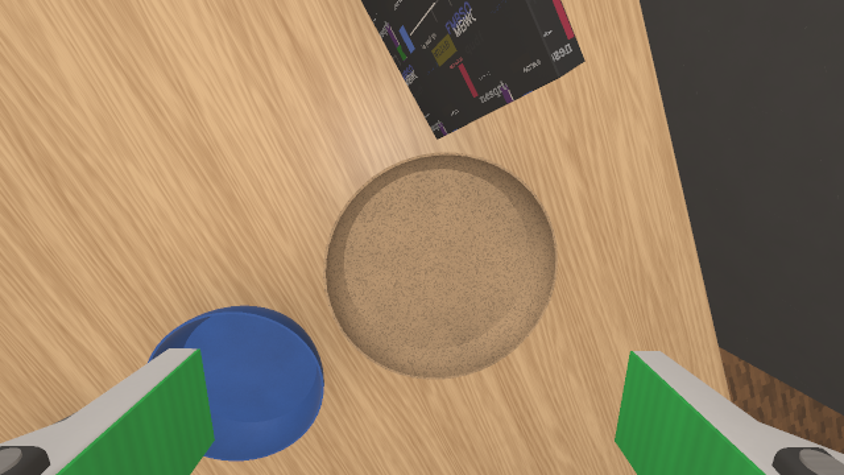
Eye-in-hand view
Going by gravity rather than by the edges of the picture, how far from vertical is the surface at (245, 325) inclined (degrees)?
around 90°
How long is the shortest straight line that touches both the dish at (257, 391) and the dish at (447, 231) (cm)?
around 1.8 centimetres
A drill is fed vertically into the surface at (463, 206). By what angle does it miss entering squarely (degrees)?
around 0°
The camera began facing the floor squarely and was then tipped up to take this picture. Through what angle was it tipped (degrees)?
around 15°
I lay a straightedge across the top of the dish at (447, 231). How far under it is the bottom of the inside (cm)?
around 1.9 centimetres
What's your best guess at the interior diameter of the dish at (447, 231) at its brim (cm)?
around 12.9 centimetres
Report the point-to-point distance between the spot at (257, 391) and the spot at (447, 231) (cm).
around 15.3 centimetres
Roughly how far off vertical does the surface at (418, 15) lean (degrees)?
around 21°
